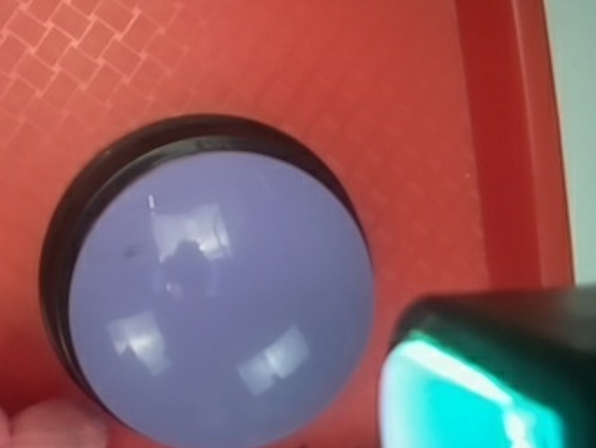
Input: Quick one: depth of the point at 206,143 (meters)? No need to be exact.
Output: Estimated at 0.13 m.
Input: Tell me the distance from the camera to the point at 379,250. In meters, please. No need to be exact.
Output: Depth: 0.18 m.
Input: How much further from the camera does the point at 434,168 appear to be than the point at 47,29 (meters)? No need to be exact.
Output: Depth difference is 0.04 m.
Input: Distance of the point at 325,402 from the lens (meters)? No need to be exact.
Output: 0.15 m, roughly.
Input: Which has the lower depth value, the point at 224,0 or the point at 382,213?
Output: The point at 224,0 is the nearer one.
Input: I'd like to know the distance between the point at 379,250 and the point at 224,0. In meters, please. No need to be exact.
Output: Around 0.08 m.
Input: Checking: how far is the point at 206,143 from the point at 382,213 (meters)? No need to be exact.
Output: I'd say 0.07 m.
